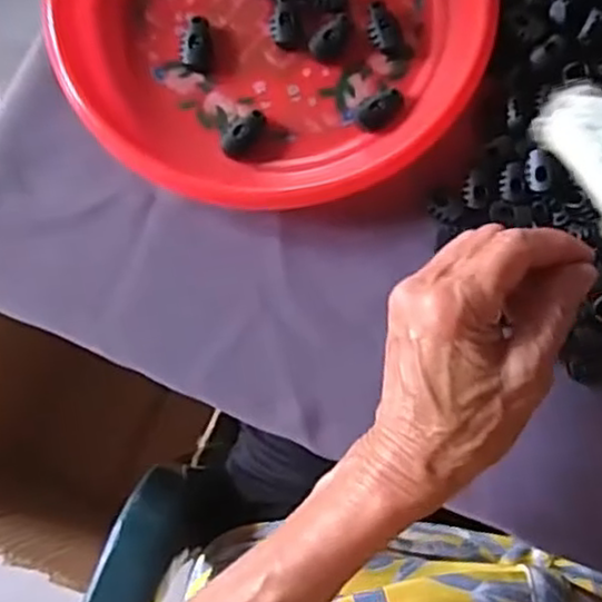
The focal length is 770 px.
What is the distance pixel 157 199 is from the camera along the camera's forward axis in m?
0.42

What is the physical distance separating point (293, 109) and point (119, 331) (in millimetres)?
147

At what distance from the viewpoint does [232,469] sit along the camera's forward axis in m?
0.48

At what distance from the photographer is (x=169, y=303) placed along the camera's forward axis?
40.6 centimetres

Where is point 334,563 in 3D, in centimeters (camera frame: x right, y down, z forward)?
(1.3, 10.0, 29.6)

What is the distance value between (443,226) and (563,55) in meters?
0.11

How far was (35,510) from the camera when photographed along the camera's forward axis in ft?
2.54

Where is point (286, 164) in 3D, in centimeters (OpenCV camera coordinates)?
(-0.7, -7.2, 40.6)

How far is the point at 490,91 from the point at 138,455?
1.955ft

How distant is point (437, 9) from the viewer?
1.371 feet

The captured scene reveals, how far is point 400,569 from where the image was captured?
0.41 m

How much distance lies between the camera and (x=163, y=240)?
415 millimetres

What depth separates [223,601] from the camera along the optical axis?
30.4 cm

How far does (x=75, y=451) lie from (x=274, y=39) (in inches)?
20.90

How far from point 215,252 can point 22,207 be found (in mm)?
104

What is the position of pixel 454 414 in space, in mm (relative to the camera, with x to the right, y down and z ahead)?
(58, 42, 285)

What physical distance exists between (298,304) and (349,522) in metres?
0.14

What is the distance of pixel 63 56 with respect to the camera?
41.0 centimetres
